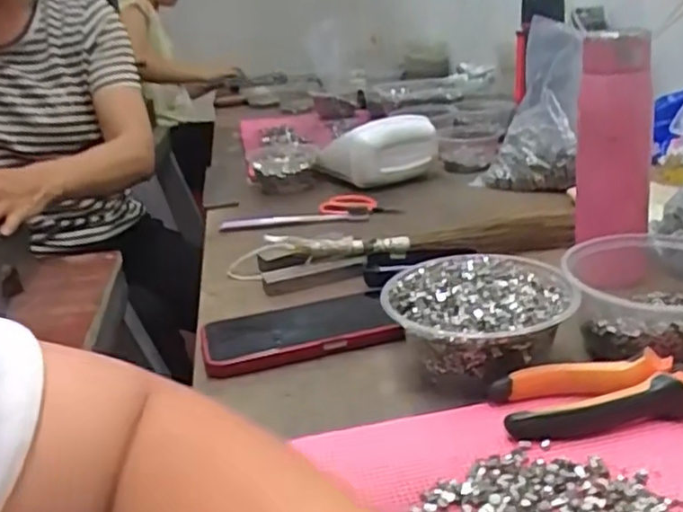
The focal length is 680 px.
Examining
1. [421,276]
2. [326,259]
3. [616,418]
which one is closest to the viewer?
[616,418]

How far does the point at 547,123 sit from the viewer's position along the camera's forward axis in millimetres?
903

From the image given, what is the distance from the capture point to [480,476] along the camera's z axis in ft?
1.175

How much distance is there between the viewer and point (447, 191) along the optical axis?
970mm

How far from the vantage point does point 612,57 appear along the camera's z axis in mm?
542

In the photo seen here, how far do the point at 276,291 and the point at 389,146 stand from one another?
0.374 meters

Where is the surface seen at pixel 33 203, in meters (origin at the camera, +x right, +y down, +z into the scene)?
(-0.355, -0.061, 0.803)

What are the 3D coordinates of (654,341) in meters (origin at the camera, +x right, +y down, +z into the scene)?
(0.209, 0.057, 0.442)

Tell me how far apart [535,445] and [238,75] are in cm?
194.3

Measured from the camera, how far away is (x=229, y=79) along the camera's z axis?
215.6 centimetres

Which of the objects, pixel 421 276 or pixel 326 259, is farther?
pixel 326 259

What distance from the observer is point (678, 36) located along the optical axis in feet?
2.683

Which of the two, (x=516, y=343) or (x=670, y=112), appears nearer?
(x=516, y=343)

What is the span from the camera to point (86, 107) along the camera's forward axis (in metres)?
1.080

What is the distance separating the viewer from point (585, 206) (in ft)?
1.985

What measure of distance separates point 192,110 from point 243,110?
29.0cm

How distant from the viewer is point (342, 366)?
0.524 m

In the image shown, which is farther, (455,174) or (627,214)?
(455,174)

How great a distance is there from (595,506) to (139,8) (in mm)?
2176

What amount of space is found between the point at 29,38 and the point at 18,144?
0.163 metres

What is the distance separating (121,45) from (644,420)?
100.6cm

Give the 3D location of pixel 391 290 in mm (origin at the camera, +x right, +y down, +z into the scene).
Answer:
(37, 25, 495)

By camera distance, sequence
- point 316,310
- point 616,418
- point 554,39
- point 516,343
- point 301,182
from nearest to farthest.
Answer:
1. point 616,418
2. point 516,343
3. point 316,310
4. point 554,39
5. point 301,182
